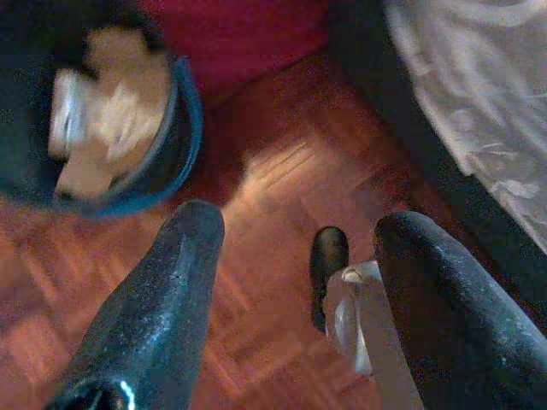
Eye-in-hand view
Prompt: please estimate depth for the surface at (449,241)
Response: ~7.7 cm.

Prompt: Find how much deeper the surface at (304,382) is than the surface at (427,257) in this image.
Response: ~57.4 cm.

Prompt: Who's farther from the camera here, the surface at (261,67) or the surface at (122,35)?
Response: The surface at (261,67).

Prompt: Less than 100 cm between the lens and the surface at (54,302)? Yes or no?
Response: Yes.

